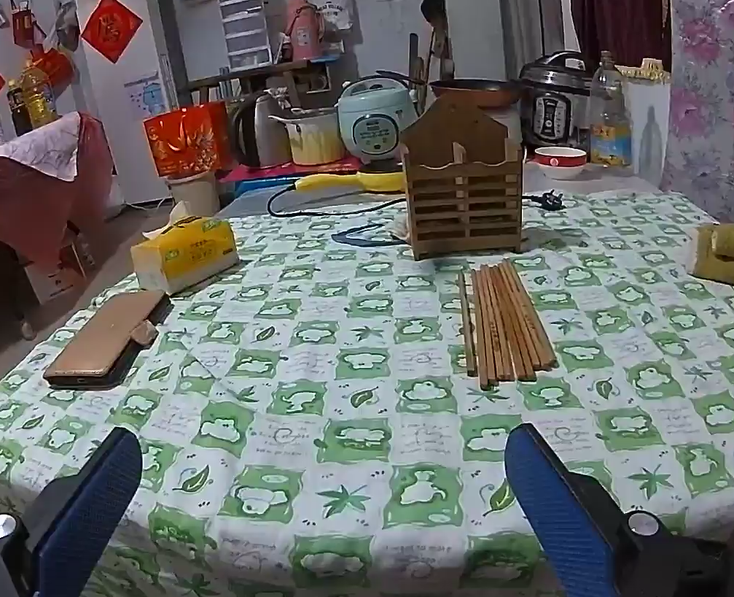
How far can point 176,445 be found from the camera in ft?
0.93

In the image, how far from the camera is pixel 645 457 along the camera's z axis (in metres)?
0.23

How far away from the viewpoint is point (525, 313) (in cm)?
41.3

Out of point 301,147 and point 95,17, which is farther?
point 95,17

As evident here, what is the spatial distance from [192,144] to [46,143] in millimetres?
772

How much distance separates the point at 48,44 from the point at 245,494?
3.30 meters

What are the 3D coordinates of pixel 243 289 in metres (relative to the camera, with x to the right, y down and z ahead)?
(-0.149, -0.011, 0.528)

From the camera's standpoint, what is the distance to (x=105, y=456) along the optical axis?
0.284ft

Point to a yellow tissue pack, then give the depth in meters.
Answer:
(186, 253), 0.525 meters

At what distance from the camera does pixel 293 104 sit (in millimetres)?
2113

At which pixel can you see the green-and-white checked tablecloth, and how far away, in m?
(324, 465), 0.265 m

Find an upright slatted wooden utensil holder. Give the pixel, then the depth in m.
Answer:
[463, 180], 0.519 m

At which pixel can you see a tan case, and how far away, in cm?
[106, 341], 39.3 cm

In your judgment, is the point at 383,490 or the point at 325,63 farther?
the point at 325,63

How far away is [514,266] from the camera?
516 millimetres

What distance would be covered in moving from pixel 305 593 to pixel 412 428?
0.13m

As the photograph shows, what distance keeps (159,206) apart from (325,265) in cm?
245.3

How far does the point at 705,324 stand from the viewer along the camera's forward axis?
356mm

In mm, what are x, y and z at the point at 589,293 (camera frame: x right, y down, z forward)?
(237, -6, 437)

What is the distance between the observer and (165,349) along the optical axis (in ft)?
1.29

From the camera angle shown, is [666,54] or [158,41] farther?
[158,41]
